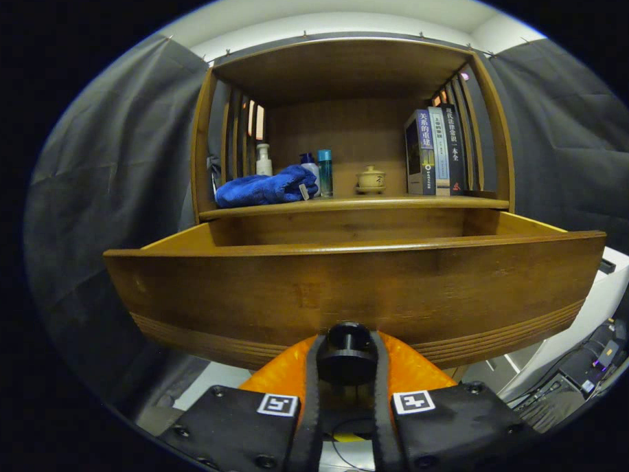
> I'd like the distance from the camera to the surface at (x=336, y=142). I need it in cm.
About 66.0 cm
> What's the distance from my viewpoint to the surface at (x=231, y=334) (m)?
About 0.170 m
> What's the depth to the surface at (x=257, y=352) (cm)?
About 16.8 cm
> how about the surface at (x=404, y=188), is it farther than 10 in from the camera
Yes
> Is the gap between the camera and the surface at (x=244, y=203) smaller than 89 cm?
Yes
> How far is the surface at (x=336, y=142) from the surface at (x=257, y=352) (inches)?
About 26.8 in
